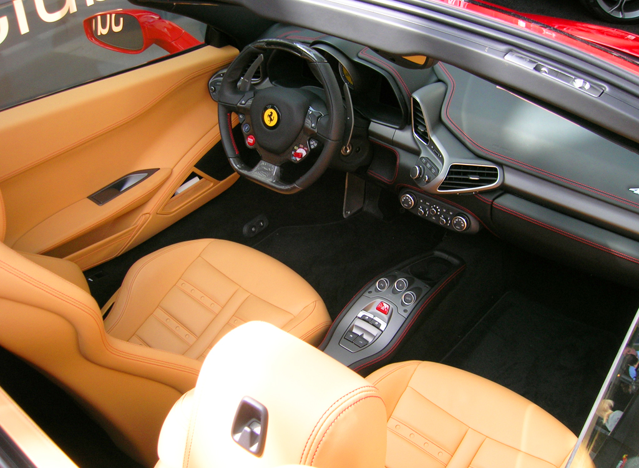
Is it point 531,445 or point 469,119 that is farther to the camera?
point 469,119

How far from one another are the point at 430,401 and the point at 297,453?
0.74 metres

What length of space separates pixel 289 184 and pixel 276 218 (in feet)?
2.14

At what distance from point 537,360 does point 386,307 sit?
2.19 feet

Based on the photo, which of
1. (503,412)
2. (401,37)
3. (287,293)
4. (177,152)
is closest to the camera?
(401,37)

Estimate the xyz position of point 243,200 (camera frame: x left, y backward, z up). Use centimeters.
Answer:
(35, -220, 15)

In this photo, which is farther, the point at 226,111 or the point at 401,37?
the point at 226,111

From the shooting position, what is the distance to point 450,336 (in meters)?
1.83

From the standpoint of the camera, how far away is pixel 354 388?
24.9 inches

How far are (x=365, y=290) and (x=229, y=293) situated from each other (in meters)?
0.47

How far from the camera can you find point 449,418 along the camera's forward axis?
122 cm

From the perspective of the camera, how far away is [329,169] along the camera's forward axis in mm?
2168

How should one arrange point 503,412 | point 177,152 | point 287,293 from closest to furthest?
point 503,412
point 287,293
point 177,152

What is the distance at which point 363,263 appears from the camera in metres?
2.14

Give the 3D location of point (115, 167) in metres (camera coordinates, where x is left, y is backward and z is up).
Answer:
(0.74, -1.74, 0.24)

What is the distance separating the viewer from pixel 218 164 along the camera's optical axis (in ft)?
6.71

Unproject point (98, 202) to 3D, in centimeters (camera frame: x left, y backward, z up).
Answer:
(78, -170, 11)

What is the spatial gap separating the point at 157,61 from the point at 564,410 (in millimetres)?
1929

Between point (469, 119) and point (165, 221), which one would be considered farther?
point (165, 221)

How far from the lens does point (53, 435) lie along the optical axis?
117cm

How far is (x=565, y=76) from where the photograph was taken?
0.91m

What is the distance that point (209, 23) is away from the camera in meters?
1.80

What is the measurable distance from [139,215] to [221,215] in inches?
16.2
